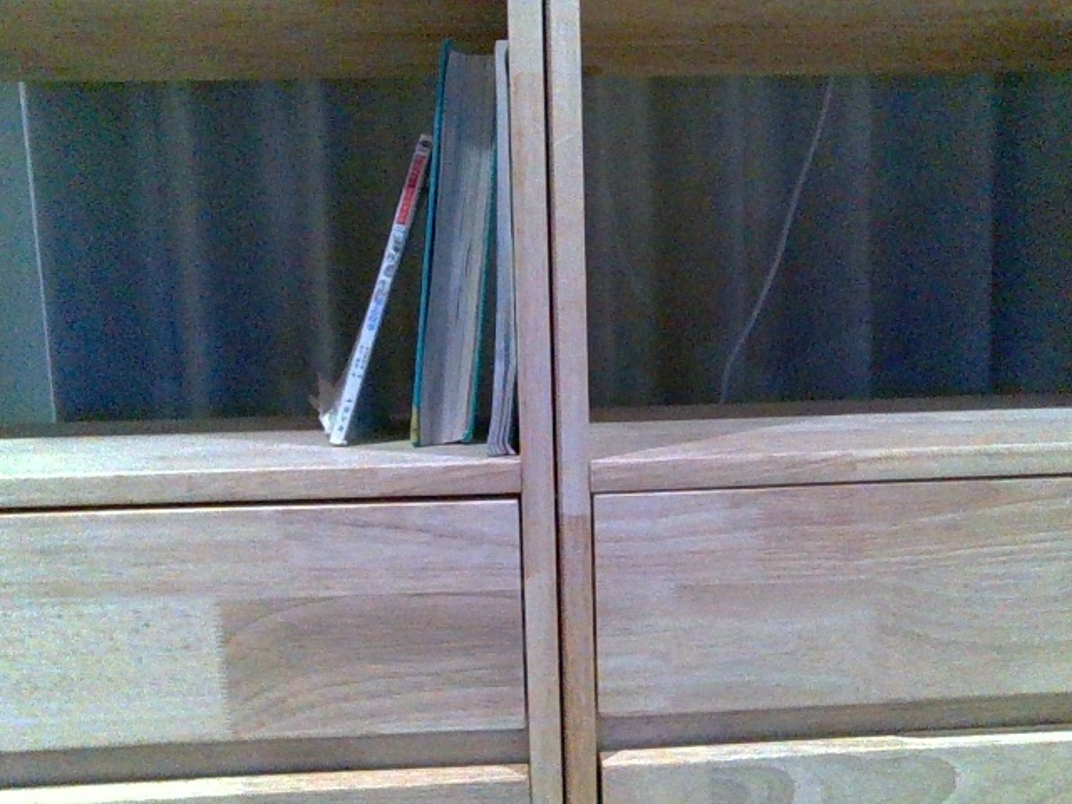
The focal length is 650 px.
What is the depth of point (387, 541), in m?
0.36
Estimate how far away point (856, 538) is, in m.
0.38
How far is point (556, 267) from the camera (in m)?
0.36
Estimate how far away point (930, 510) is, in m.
0.38
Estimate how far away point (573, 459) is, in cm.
36.3
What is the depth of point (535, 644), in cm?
36.8
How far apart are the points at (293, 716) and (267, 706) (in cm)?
2.3
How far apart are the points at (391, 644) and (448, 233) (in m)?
0.25
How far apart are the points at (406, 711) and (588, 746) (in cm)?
10.9
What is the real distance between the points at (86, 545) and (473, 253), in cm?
27.6
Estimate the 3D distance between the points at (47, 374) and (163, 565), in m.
0.61
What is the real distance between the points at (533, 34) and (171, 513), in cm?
31.9
